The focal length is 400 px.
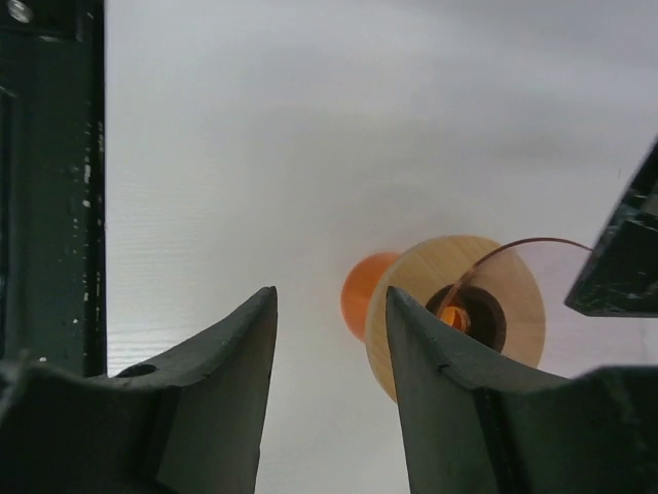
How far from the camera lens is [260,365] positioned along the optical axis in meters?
0.117

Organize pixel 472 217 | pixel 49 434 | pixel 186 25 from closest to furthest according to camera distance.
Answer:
pixel 49 434, pixel 186 25, pixel 472 217

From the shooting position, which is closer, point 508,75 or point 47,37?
point 47,37

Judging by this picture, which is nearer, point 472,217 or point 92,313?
point 92,313

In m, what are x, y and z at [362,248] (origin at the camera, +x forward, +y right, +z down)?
(0.379, 0.027, -0.001)

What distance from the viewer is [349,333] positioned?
0.376m

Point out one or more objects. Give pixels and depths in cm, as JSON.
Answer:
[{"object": "dripper", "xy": [432, 298], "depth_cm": 24.7}]

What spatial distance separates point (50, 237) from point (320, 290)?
22.7cm

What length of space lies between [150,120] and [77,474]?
356mm

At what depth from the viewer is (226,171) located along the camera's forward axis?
356mm

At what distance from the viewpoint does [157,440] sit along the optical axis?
0.054 m

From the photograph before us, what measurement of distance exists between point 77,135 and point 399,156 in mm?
281

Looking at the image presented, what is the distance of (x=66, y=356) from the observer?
32.3 centimetres

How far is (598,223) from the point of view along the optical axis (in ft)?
1.421

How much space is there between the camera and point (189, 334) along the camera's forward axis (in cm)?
34.8

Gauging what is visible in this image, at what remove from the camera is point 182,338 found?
0.346 metres

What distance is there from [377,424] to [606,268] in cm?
28.1

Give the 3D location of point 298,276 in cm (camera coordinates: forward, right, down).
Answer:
(36.7, -3.2, 2.4)
